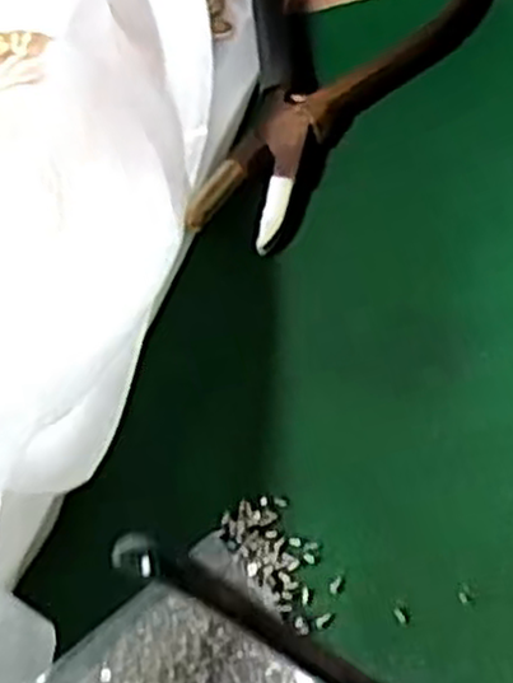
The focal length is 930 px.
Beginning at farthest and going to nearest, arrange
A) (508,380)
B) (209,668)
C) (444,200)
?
(444,200), (508,380), (209,668)

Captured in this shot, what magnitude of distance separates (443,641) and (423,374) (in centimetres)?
6.8

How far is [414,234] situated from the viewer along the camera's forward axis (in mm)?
276

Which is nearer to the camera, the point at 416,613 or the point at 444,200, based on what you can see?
the point at 416,613

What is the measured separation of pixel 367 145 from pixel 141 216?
3.31 inches

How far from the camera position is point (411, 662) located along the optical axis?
216 millimetres

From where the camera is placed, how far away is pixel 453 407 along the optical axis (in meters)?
0.244

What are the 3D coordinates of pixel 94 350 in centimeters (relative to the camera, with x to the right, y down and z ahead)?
(-4.1, 0.2, 24.3)

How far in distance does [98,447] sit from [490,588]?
0.097 m

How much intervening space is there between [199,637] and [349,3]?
22.2 cm

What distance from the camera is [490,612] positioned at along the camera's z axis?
21.6 cm

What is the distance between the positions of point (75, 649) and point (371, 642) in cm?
6.7

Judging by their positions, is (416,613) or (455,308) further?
(455,308)

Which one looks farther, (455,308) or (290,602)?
(455,308)

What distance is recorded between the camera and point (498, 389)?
244 millimetres

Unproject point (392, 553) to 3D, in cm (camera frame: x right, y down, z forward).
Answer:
(3.3, 5.1, 22.8)

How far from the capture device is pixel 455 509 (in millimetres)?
231

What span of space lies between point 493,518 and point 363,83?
14.6 cm

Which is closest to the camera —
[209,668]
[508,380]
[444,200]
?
[209,668]

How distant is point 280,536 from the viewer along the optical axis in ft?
0.771

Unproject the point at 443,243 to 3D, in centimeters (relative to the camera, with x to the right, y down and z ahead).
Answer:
(5.6, -2.9, 27.1)

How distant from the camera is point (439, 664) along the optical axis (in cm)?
21.5

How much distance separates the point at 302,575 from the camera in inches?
9.03
